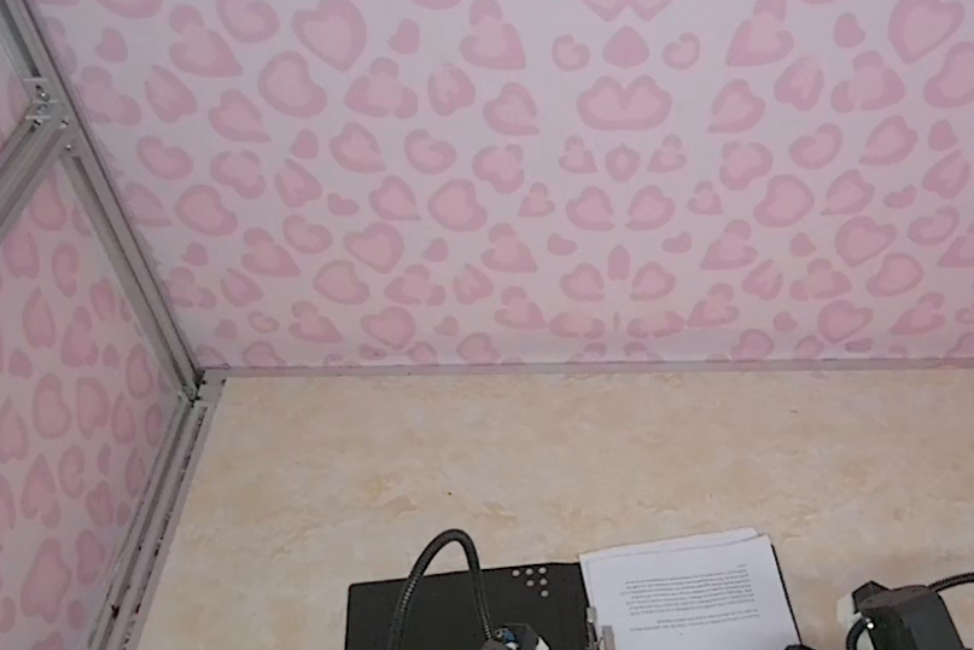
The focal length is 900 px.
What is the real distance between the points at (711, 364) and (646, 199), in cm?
27.6
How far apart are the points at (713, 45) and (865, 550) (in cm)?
58.3
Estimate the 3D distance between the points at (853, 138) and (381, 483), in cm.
68.4
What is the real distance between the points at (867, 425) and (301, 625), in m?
0.749
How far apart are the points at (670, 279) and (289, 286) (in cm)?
49.1
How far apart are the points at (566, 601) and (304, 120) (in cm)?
60.3
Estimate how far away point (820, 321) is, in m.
1.215
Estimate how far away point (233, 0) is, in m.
0.896
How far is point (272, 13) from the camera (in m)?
0.910
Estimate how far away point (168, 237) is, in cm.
110.4
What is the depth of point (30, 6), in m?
0.883
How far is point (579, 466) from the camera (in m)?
1.138
